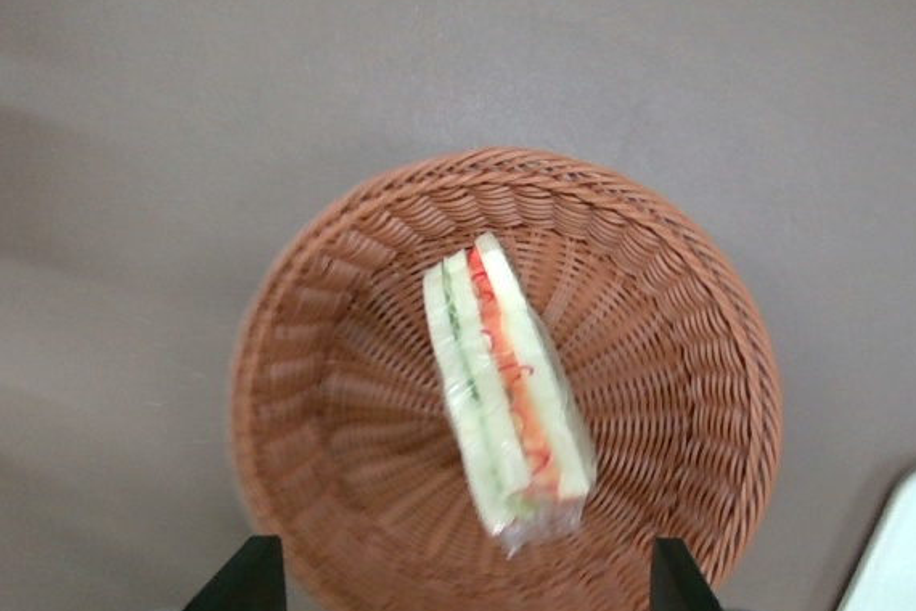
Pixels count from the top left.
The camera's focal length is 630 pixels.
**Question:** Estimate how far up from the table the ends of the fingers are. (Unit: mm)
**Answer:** ~217 mm

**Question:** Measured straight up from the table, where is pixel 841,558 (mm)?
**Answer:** ~0 mm

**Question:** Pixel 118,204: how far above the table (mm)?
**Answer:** ~0 mm

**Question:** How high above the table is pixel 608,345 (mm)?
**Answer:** ~18 mm

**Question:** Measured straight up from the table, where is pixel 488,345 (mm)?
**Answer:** ~80 mm

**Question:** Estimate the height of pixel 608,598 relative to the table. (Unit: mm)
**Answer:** ~33 mm

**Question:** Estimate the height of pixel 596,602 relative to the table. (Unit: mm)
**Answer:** ~32 mm

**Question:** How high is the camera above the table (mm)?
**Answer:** ~368 mm

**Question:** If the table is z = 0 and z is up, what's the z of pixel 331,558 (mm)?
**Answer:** ~35 mm

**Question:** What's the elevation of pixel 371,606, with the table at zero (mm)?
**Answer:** ~41 mm

